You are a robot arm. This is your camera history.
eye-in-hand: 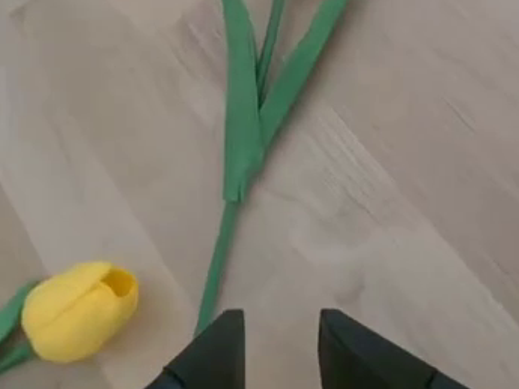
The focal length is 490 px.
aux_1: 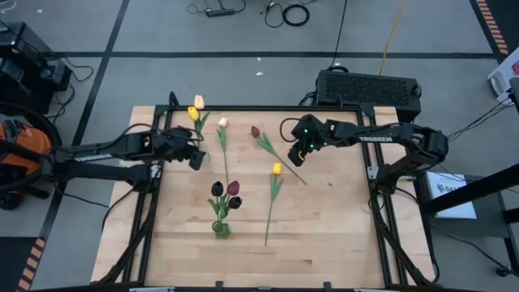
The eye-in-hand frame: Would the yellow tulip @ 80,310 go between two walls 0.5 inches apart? No.
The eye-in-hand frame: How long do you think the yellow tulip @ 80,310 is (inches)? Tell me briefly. About 1.7 inches, I think.
